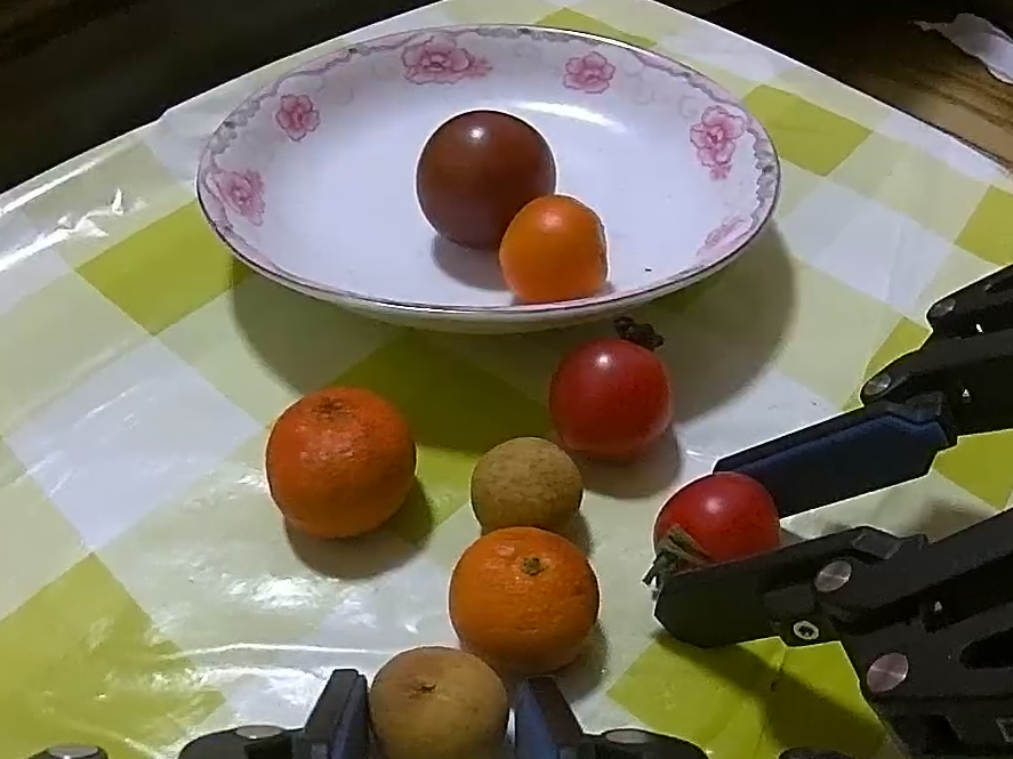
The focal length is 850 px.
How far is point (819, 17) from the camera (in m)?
1.03
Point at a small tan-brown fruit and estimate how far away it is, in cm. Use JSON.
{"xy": [437, 712], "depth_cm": 14.5}
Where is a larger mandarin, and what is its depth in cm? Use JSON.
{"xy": [338, 461], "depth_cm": 18.0}
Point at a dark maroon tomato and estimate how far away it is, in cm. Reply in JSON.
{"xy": [485, 177], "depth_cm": 22.7}
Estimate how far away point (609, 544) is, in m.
0.19
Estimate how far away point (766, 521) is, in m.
0.17
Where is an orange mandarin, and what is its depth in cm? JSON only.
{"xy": [523, 598], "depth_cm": 15.9}
